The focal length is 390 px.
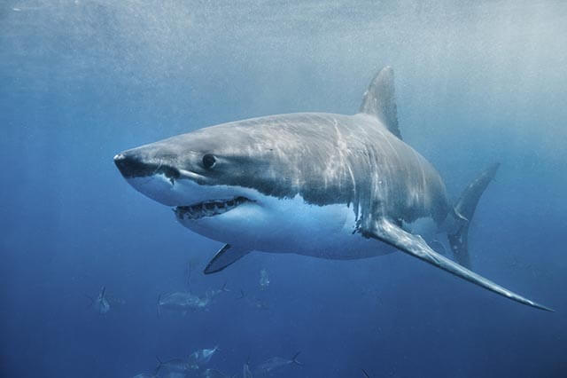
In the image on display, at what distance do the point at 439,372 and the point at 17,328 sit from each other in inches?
790

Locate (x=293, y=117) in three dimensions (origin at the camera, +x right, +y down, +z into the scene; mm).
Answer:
(104, -728, 4023)

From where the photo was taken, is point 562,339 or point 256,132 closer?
point 256,132

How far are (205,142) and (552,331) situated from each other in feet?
49.6

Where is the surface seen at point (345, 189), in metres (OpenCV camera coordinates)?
(0.56, 0.00, 3.55)

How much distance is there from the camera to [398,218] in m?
4.46

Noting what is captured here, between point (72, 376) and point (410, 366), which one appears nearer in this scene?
point (410, 366)

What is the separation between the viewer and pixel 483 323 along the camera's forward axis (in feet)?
45.4

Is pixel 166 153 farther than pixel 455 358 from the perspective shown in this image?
No

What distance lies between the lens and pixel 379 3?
67.3 ft

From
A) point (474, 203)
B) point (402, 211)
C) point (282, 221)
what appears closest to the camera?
point (282, 221)

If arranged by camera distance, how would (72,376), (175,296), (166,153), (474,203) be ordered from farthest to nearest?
(72,376)
(175,296)
(474,203)
(166,153)

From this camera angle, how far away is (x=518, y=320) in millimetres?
13898

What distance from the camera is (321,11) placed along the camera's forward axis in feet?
69.2

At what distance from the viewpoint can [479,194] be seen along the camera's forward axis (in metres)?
7.60

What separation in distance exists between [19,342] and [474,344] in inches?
773

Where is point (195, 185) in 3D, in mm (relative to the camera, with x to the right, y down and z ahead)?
(-543, -25, 2428)

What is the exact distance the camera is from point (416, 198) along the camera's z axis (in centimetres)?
508

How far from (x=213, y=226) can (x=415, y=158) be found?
3858 mm

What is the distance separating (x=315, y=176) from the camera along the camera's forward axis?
129 inches

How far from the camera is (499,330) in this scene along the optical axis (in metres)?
13.5

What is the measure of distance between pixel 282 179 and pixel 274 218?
31 cm

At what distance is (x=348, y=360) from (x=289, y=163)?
12499mm
